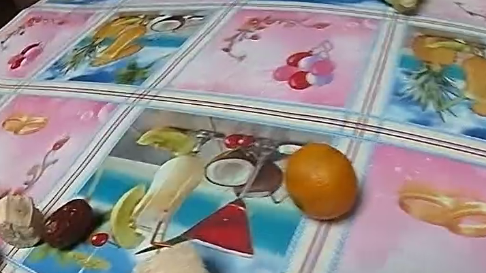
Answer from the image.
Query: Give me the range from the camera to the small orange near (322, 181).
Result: approx. 16 cm
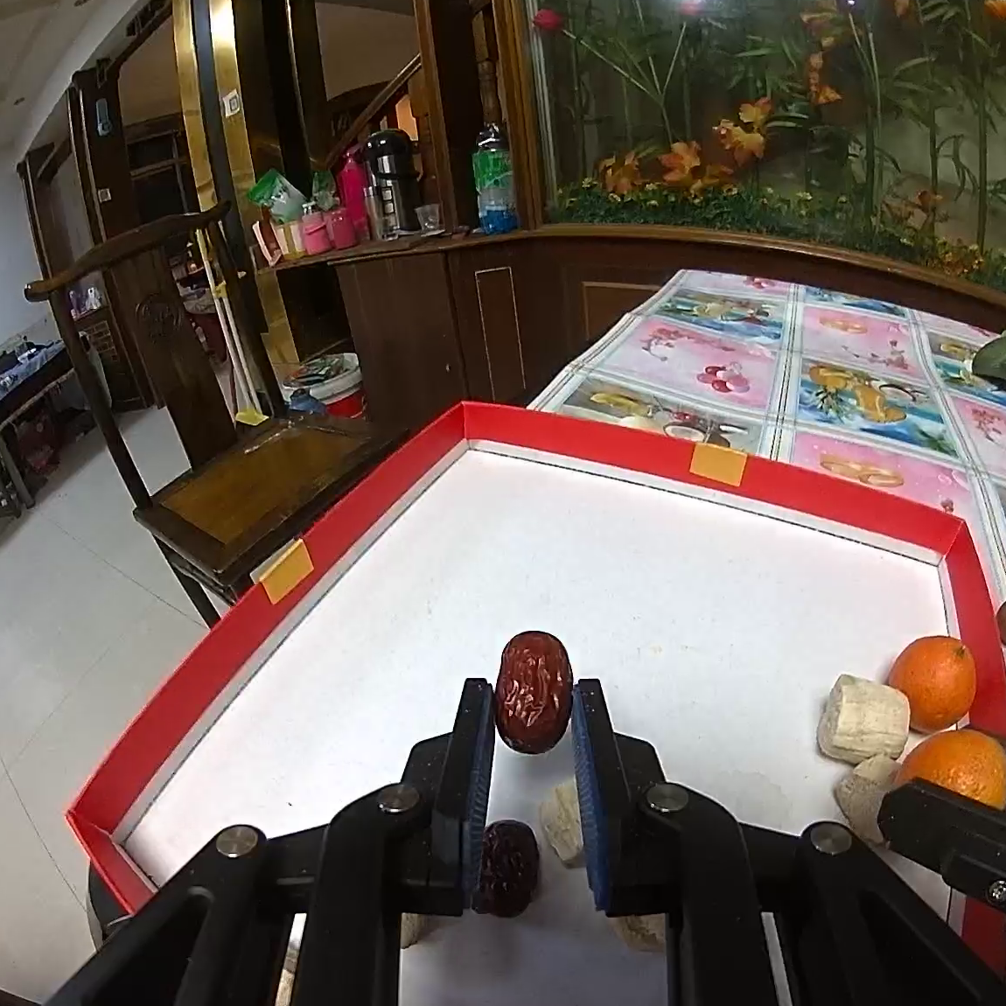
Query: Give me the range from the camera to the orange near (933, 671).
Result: approx. 13 cm
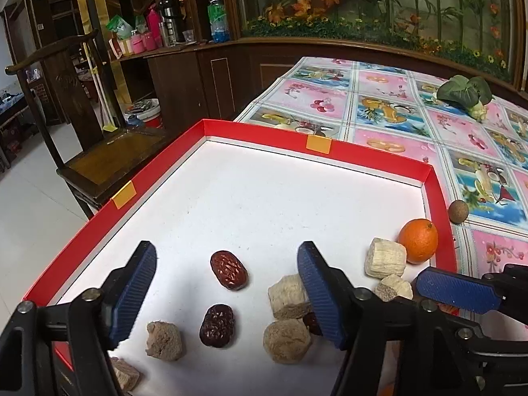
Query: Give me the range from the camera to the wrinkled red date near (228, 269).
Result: approx. 14 cm
